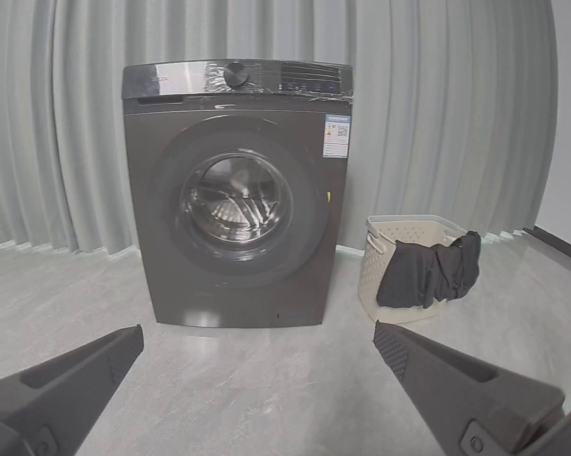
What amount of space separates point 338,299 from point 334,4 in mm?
1331

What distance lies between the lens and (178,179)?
59.9 centimetres

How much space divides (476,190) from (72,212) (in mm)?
2427

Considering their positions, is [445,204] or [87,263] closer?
[87,263]

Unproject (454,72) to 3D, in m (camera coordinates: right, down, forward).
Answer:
(1.006, -0.862, 1.119)

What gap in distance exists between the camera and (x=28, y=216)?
97.5cm

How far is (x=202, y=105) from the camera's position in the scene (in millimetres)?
523

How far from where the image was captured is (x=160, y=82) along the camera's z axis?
18.95 inches

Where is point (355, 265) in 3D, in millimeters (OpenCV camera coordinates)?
(369, 200, 1289)

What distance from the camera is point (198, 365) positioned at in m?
0.69

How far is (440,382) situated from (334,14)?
1330mm

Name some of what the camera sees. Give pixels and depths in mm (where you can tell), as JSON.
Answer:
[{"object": "dark clothes", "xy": [428, 272], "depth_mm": 760}, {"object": "washing machine", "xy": [237, 192], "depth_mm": 652}, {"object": "laundry basket", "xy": [391, 231]}]

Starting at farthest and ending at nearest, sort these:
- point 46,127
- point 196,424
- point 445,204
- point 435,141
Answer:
point 445,204, point 435,141, point 46,127, point 196,424

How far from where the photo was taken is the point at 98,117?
895mm

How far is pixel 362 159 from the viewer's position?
123.2 centimetres

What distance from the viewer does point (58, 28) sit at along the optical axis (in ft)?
2.06

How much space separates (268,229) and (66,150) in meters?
1.10

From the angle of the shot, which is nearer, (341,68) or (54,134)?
(341,68)
